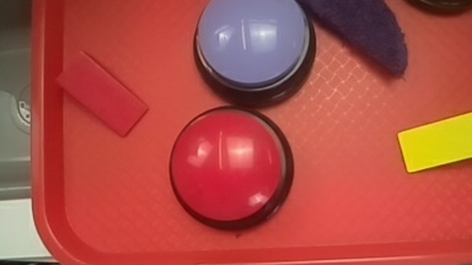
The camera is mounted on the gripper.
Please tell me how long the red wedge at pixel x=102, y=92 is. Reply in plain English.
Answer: Roughly 2.5 inches at its longest.
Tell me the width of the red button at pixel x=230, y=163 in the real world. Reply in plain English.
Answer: About 3.1 inches, judging by the image.
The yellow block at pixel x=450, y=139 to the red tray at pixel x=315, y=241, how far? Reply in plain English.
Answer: I'd say 4.7 inches.
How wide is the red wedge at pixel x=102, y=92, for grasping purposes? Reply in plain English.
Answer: It's about 1.2 inches across.
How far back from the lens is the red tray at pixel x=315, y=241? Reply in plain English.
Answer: 11.6 inches or so.
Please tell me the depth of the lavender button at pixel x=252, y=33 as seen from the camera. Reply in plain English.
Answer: The depth is 10.2 inches.
